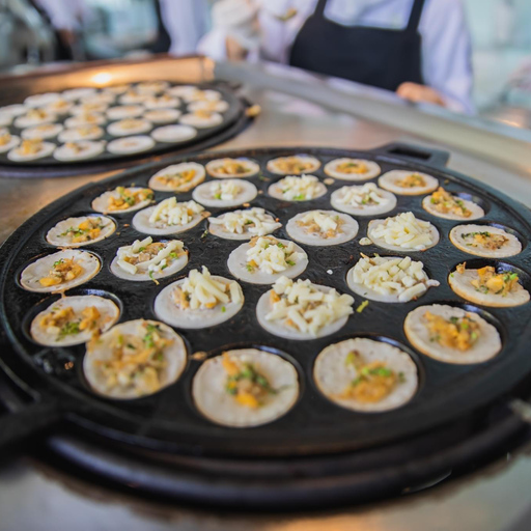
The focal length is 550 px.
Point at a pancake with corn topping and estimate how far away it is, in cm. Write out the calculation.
Pixel: (245, 388)
Opposite edges: (192, 392), (299, 383)
Span in pixels = √((299 - 192)² + (392 - 383)²) = 107 px
Physical span ≈ 5.6 cm
Distance = focal length · physical span / span in pixels = 550 · 5.6 / 107 = 28.8 cm
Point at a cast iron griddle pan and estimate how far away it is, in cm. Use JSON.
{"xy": [174, 403], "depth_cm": 28.0}
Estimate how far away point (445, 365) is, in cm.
30.0
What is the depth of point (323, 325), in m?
0.33
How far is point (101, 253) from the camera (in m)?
0.40
